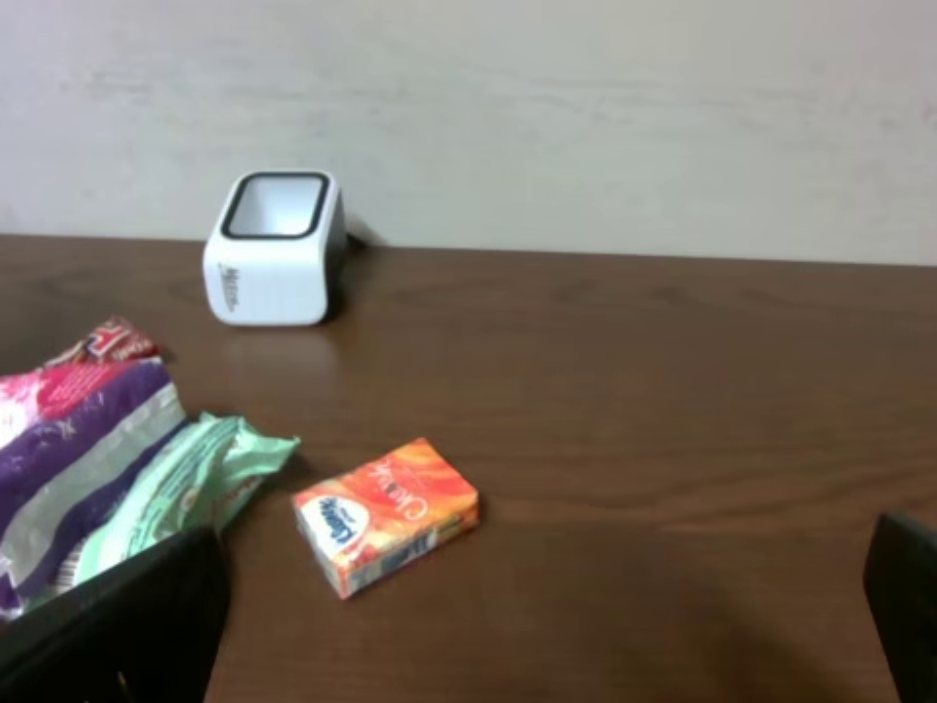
- tool tip to the orange box near (379, 514): 20.7 cm.
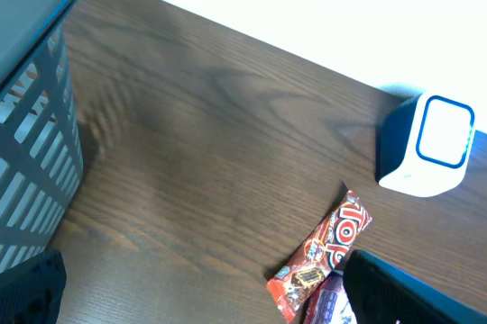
- tool tip to the orange-red candy bar near (293, 284): 27.3 cm.
